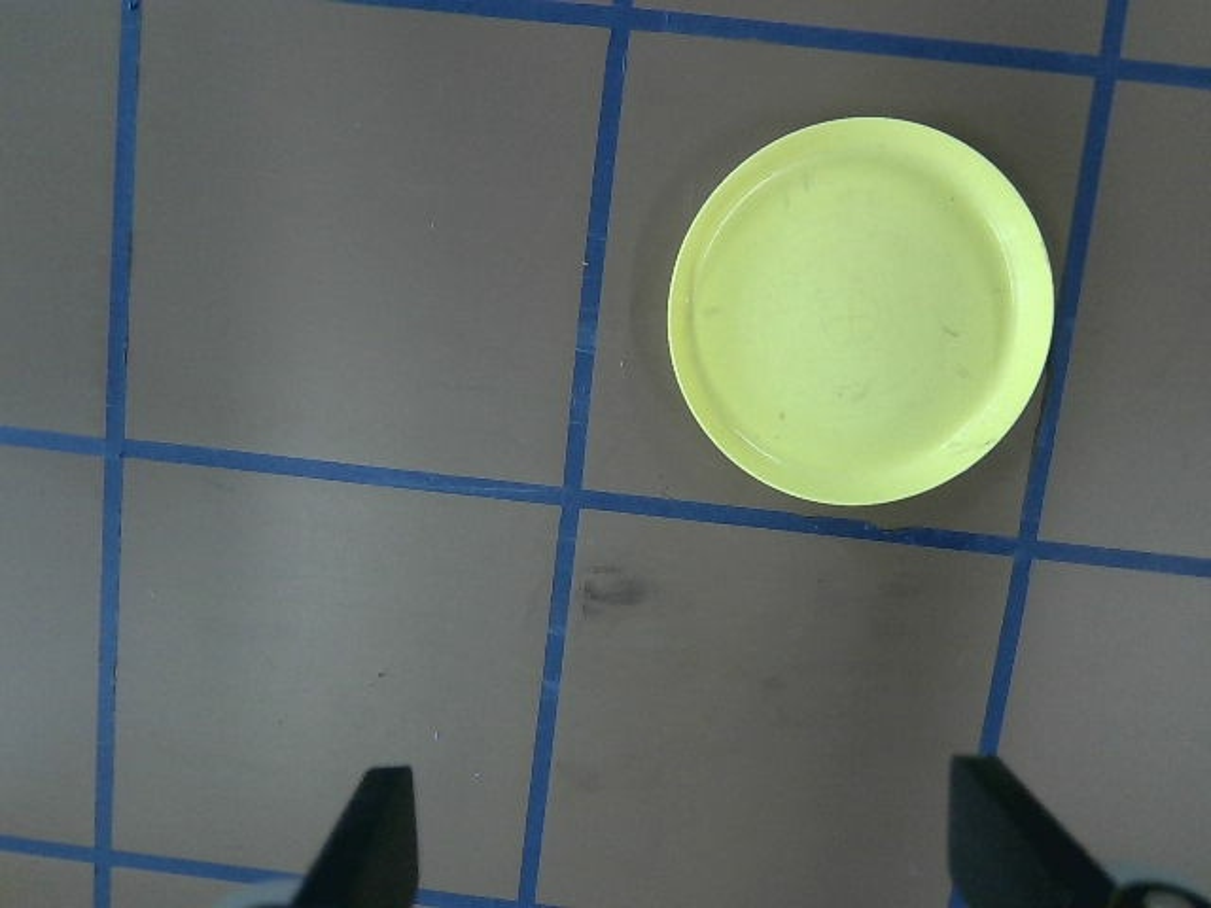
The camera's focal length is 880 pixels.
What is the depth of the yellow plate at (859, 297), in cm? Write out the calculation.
Physical span ~ 18.5 cm
Opposite edges: (722, 449), (999, 172)
Apparent span = sqrt((999 - 722)**2 + (449 - 172)**2) = 392 px
Depth = focal length * physical span / apparent span = 880 * 18.5 / 392 = 41.5 cm
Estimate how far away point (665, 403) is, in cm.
45.0
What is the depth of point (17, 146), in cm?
44.2
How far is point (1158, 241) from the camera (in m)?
0.430
